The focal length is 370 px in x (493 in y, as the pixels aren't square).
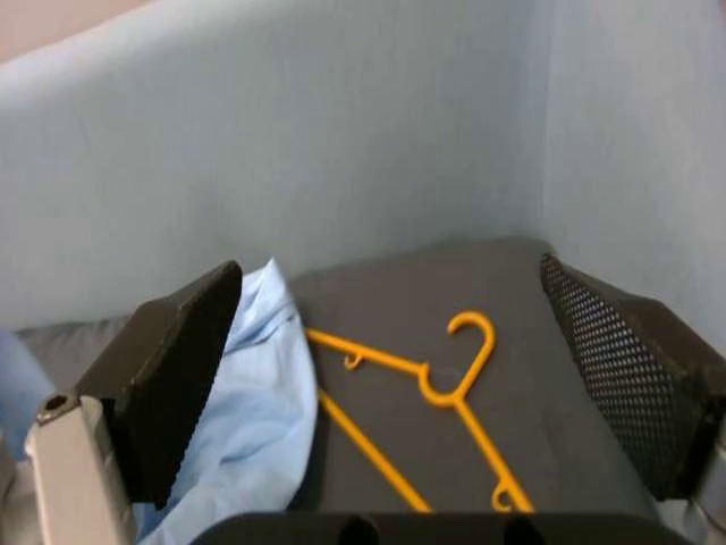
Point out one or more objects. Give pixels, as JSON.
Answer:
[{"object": "hanger", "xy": [429, 390]}]

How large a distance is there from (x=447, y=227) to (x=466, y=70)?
0.193 m

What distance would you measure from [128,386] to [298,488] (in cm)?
38.4

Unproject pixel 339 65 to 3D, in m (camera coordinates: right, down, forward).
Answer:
(-0.028, -0.224, 0.523)

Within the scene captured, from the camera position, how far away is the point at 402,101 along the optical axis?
0.535 metres

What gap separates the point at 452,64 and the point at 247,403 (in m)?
0.429

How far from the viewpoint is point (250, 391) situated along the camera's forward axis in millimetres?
459

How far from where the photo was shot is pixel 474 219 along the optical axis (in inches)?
24.05

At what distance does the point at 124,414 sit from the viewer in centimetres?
6.9

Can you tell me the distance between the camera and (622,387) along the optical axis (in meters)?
0.087

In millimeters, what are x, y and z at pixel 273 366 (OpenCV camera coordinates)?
(-114, 90, 488)

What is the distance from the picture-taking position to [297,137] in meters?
0.582

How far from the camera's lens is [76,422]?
0.065m

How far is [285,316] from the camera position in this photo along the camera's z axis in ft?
1.782

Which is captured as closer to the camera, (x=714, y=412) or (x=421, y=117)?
(x=714, y=412)

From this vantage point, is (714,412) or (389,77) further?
(389,77)

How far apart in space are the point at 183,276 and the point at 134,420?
765mm

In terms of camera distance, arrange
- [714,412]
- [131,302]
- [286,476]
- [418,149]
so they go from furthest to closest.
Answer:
1. [131,302]
2. [418,149]
3. [286,476]
4. [714,412]
